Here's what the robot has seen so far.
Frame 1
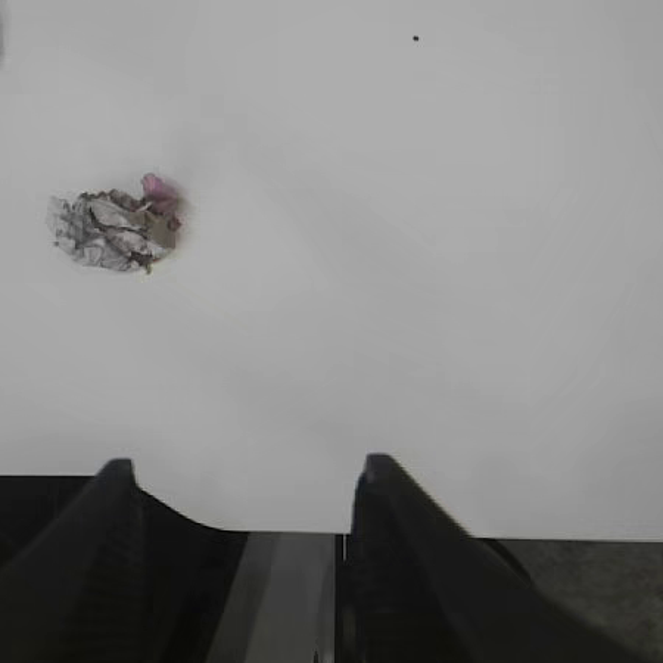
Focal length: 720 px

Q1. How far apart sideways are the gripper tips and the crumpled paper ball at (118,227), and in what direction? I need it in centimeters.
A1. left 4.8 centimeters

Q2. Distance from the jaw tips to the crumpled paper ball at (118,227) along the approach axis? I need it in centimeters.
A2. 19.2 centimeters

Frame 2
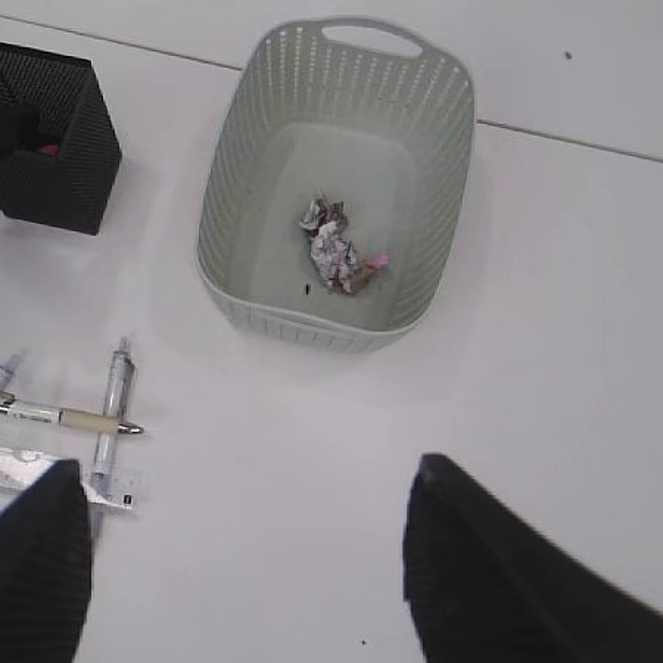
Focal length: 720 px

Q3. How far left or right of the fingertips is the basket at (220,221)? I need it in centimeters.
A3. left 0.9 centimeters

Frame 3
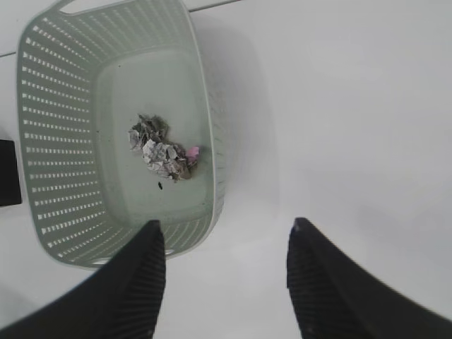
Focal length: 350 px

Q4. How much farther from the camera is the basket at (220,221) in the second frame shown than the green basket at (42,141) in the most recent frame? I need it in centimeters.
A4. 18.4 centimeters

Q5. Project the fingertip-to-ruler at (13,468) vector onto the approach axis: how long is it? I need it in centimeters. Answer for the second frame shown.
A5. 30.2 centimeters

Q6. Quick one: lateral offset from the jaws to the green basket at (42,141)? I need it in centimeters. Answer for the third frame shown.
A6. left 15.4 centimeters

